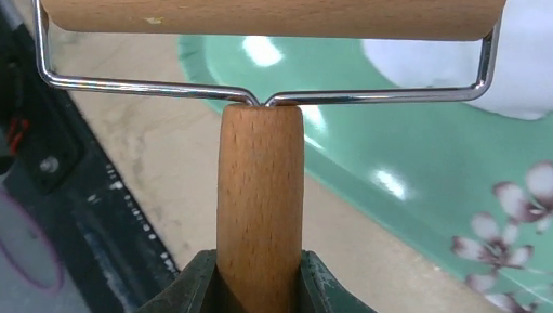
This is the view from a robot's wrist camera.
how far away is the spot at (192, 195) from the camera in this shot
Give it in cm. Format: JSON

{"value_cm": 34.5}

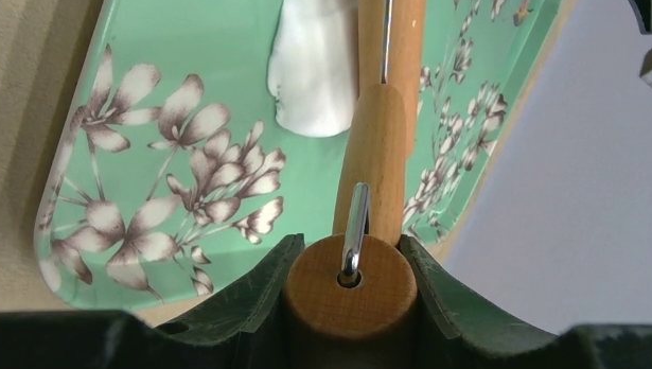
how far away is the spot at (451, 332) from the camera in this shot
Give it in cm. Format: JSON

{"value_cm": 7.5}

